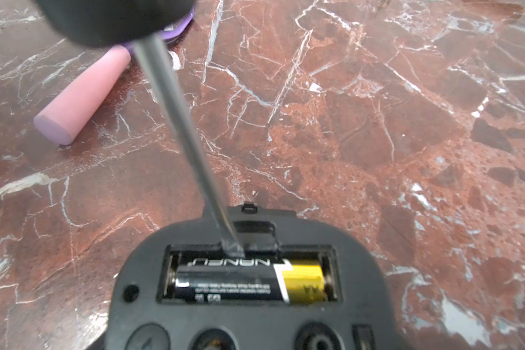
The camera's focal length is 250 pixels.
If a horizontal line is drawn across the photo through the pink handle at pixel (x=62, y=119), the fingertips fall below it.
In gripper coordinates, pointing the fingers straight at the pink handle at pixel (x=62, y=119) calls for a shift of 5.3 in to the left and 1.8 in up.
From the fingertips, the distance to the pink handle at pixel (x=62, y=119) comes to 7.2 in.
